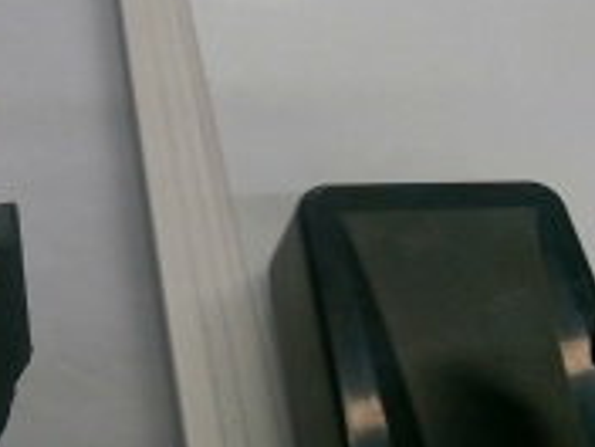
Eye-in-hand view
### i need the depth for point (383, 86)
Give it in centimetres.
18.3 centimetres

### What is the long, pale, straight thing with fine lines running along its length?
A ridged off-white strip

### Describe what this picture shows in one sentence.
A close, slightly blurry view shows a dark, round-cornered object with a recessed face beside a long pale strip on a light grey-white background, with dark gripper parts at the edges.

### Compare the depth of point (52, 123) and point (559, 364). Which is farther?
point (52, 123)

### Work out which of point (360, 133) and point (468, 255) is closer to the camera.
point (468, 255)

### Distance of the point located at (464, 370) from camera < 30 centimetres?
yep

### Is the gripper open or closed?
Open

